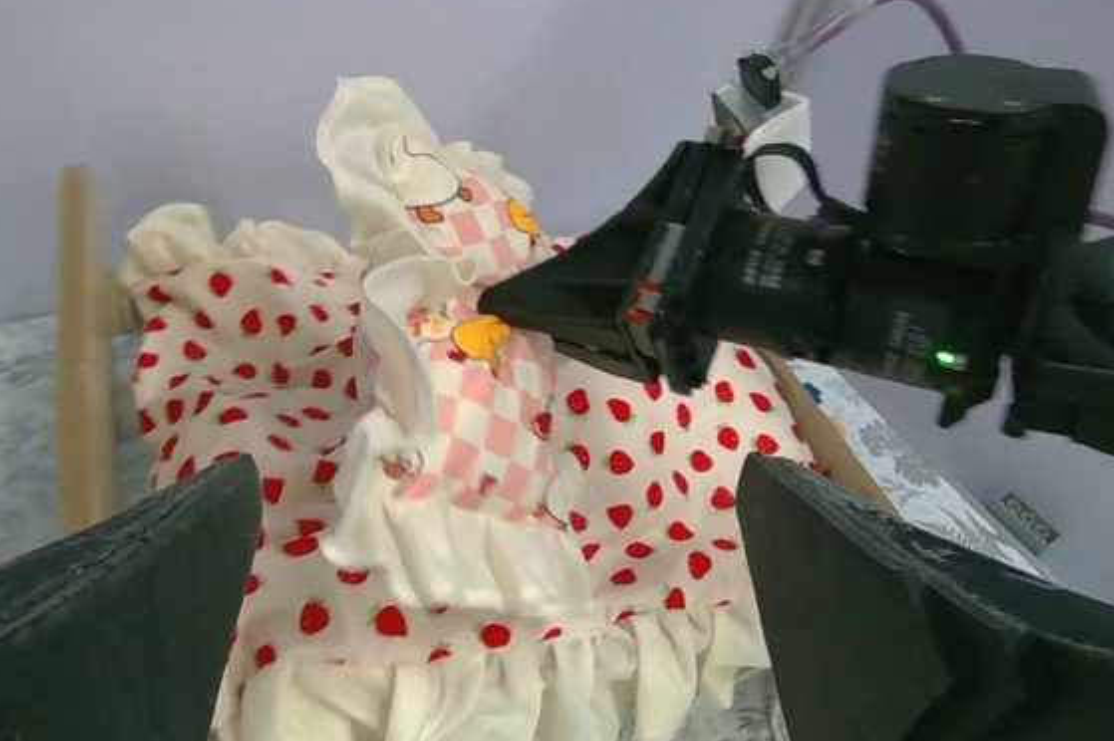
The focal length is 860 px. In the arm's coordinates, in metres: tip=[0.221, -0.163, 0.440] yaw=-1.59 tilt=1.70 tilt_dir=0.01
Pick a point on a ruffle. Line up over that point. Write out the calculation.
Ruffle: pixel (425, 726)
Spot straight below the gripper: below the image
Error right in the image ≈ 0.024 m
Error up in the image ≈ 0.090 m
Image right, in the arm's axes = (cos(yaw), sin(yaw)) = (cos(-1.59), sin(-1.59)) = (-0.019, -1.000)
Image up, in the arm's axes = (-sin(yaw), cos(yaw)) = (1.000, -0.019)
Move = error right * image right + error up * image up = 0.024 * (-0.019, -1.000) + 0.090 * (1.000, -0.019) = (0.090, -0.026) m
Goal = tip + move = (0.221, -0.163) + (0.090, -0.026) = (0.311, -0.189) m
Distance to move = sqrt(0.090^2 + (-0.026)^2) = 0.094 m
Lined up before moving (within 0.02 m)? 0.094 >= 0.02, so no
